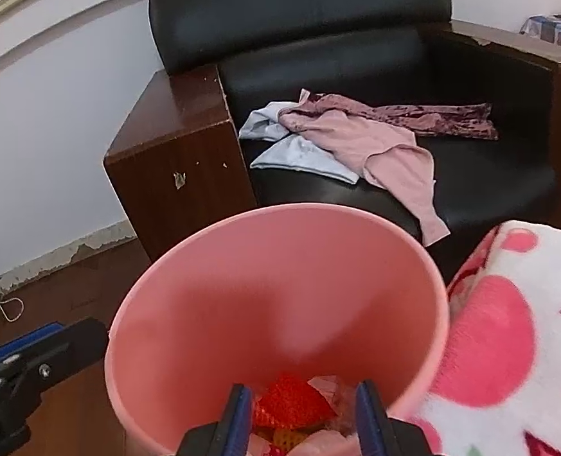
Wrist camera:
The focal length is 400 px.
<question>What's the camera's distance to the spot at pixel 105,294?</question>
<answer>Roughly 118.3 centimeters</answer>
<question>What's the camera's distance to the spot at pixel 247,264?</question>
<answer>Roughly 34.4 centimeters</answer>
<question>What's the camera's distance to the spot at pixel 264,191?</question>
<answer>Roughly 69.2 centimeters</answer>
